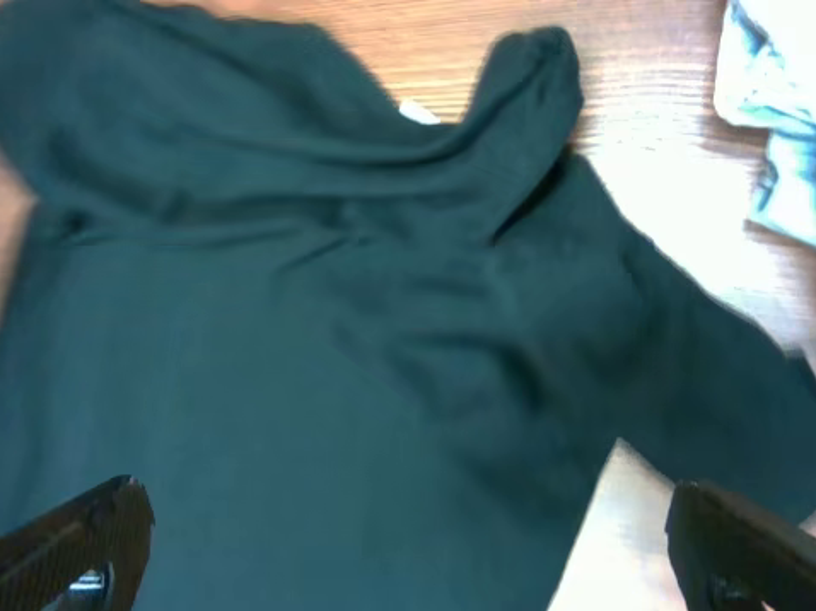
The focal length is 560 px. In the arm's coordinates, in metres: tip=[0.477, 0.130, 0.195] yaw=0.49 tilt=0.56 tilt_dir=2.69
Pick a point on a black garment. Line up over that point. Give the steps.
Black garment: at (350, 326)
Where the gripper would land: (548, 378)
Gap right in the image ≈ -0.115 m
Gap up in the image ≈ 0.025 m
Image right, in the arm's axes = (cos(yaw), sin(yaw)) = (cos(0.49), sin(0.49)) = (0.882, 0.471)
Image up, in the arm's axes = (-sin(yaw), cos(yaw)) = (-0.471, 0.882)
Move = gap right * image right + gap up * image up = -0.115 * (0.882, 0.471) + 0.025 * (-0.471, 0.882) = (-0.113, -0.032) m
Goal = tip + move = (0.477, 0.130) + (-0.113, -0.032) = (0.364, 0.098) m
Length of the move = sqrt((-0.113)^2 + (-0.032)^2) = 0.117 m
Lined up to begin with (within 0.02 m)? 0.117 >= 0.02, so no
